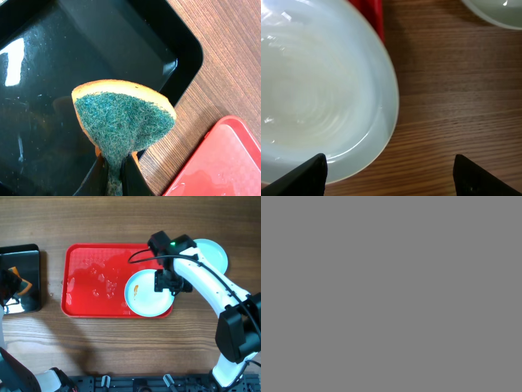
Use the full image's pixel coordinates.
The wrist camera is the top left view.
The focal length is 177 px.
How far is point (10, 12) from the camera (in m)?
0.16
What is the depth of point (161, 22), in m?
0.22
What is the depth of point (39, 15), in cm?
18.8
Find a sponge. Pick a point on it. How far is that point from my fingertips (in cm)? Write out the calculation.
Where the fingertips would meet: pixel (114, 161), depth ≈ 9.5 cm
Sponge: pixel (124, 122), depth ≈ 8.1 cm
Ahead = object depth − fingertip depth = 8.1 − 9.5 = -1.4 cm
Right of the fingertips ≈ 0.5 cm
Down from the fingertips ≈ -2.3 cm
Total distance = √(ahead² + right² + down²) = √((-1.4)² + 0.5² + (-2.3)²) = 2.7 cm
